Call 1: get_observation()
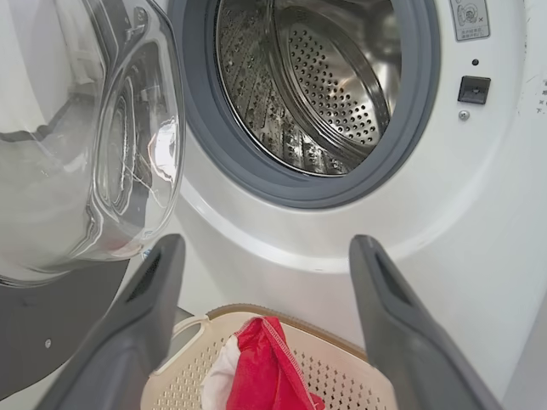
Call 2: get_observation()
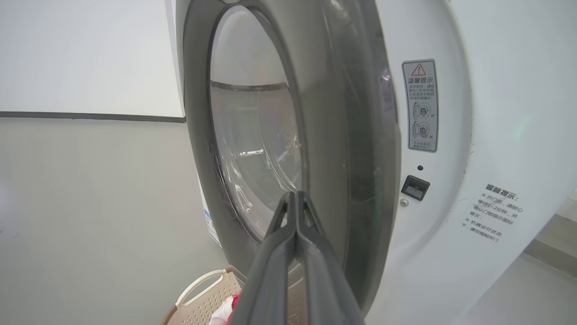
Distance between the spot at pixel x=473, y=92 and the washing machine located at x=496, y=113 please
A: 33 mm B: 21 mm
B

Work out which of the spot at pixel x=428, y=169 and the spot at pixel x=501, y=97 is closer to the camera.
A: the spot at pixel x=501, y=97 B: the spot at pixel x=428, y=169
A

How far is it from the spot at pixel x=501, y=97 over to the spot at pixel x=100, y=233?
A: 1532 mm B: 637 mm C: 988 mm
C

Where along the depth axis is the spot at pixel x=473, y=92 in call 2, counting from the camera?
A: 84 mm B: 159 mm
B

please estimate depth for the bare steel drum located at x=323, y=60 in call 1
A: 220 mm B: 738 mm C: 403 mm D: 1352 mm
B

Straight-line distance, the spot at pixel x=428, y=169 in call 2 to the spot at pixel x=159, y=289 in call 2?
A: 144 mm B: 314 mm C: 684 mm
C

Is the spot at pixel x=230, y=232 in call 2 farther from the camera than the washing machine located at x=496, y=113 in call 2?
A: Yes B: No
A

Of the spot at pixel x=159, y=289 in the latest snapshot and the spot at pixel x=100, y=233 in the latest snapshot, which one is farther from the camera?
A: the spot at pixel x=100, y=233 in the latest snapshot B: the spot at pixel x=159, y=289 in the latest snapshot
A

